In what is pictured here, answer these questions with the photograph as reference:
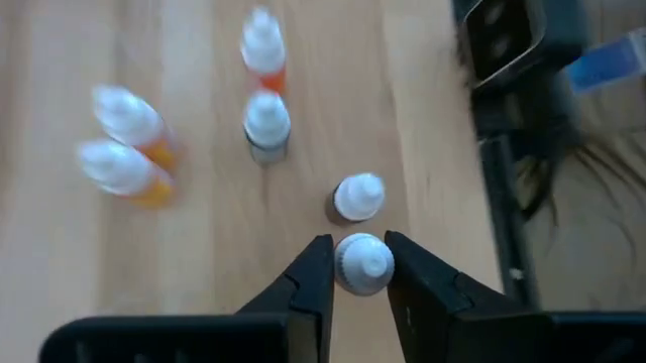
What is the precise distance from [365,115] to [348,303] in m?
0.095

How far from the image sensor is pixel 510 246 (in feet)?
0.566

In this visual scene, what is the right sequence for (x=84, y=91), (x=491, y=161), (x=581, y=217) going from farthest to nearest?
(x=581, y=217) → (x=491, y=161) → (x=84, y=91)

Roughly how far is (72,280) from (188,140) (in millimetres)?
77

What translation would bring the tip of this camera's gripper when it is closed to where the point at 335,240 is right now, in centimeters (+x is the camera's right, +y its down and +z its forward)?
(-0.5, 0.7, 4.8)

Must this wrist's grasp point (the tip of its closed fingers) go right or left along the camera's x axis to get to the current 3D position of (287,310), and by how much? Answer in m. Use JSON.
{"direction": "left", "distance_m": 0.017}

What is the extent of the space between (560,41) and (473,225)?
9.1cm

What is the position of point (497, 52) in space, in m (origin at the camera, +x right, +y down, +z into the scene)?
(0.083, -0.064, 0.157)

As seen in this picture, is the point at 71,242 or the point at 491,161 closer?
the point at 71,242

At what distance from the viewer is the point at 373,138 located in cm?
17.2

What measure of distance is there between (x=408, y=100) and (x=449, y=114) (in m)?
0.025

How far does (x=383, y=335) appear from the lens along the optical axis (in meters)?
0.153

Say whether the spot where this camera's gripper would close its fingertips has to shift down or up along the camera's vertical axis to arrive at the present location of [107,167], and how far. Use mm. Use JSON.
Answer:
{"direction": "up", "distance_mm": 25}

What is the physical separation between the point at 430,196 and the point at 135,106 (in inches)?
5.42

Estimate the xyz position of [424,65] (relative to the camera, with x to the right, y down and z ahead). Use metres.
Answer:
(0.056, -0.069, 0.186)

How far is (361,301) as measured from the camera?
15.4 cm

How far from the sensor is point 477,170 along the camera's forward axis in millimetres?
177

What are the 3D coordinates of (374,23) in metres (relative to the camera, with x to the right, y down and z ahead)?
(0.028, -0.093, 0.186)

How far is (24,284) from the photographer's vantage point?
13.5 cm

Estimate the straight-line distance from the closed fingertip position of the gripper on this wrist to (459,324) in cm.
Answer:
5.5

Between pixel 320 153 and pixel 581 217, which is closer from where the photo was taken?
pixel 320 153

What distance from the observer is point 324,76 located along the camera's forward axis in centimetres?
17.5

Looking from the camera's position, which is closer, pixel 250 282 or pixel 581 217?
pixel 250 282

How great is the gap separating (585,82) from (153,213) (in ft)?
1.939

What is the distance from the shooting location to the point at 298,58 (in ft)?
0.573

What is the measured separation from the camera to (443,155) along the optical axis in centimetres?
17.6

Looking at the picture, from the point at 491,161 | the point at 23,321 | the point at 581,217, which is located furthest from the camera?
the point at 581,217
